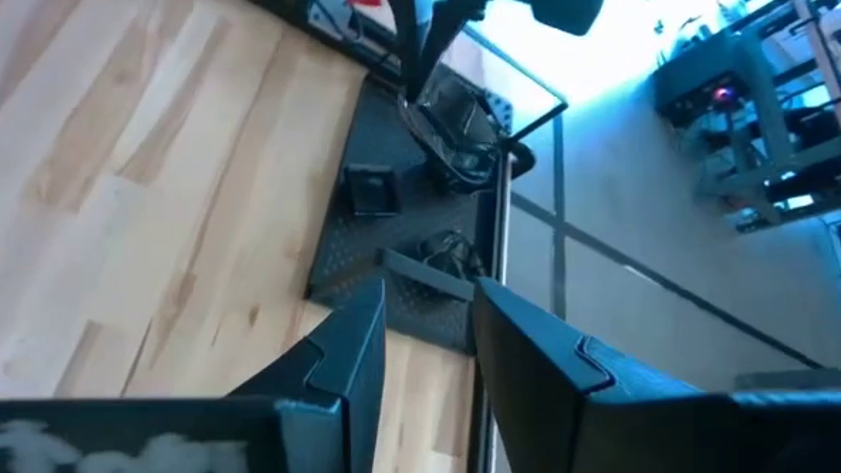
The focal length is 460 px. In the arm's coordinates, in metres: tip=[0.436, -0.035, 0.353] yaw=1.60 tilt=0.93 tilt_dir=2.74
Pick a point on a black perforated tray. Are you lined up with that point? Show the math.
Black perforated tray: pixel (424, 314)
Where the gripper would land if lowered vertically: (199, 405)
Offset right in the image ≈ 0.232 m
Offset up in the image ≈ 0.112 m
Image right, in the arm's axes = (cos(yaw), sin(yaw)) = (cos(1.60), sin(1.60)) = (-0.029, 1.000)
Image up, in the arm's axes = (-sin(yaw), cos(yaw)) = (-1.000, -0.029)
Move = offset right × image right + offset up × image up = 0.232 × (-0.029, 1.000) + 0.112 × (-1.000, -0.029) = (-0.119, 0.229) m
New position = tip + move = (0.436, -0.035) + (-0.119, 0.229) = (0.317, 0.194) m
Length of the move = √((-0.119)² + 0.229²) = 0.258 m
Lined up (within 0.02 m)? 0.258 ≥ 0.02, so no
